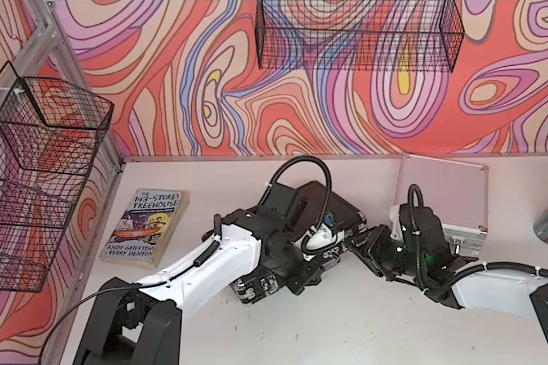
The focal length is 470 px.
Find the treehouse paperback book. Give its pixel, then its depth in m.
(148, 224), 1.054 m
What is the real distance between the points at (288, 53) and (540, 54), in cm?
55.6
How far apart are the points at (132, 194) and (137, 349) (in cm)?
73.6
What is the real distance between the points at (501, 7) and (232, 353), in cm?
88.1
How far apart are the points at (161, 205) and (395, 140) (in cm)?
60.5
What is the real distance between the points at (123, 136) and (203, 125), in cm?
21.1
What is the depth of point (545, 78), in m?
1.10
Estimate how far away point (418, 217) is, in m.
0.76
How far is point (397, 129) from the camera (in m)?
1.20
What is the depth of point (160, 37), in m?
1.00
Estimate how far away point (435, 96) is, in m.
1.13
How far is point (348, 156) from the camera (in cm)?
125.4
